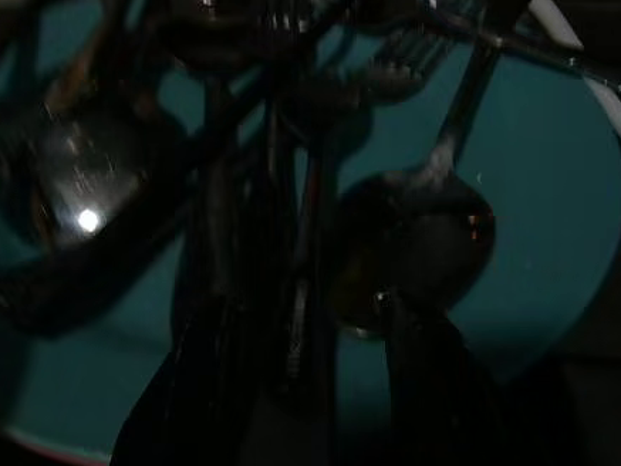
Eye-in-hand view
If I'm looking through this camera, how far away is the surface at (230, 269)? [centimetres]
approximately 13.4cm

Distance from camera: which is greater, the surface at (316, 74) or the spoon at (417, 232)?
the surface at (316, 74)

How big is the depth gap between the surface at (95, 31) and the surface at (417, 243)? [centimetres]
approximately 7.2cm

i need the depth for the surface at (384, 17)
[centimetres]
approximately 23.1cm

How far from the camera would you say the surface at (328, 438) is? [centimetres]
approximately 10.3cm

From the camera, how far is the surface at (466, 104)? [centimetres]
approximately 19.1cm

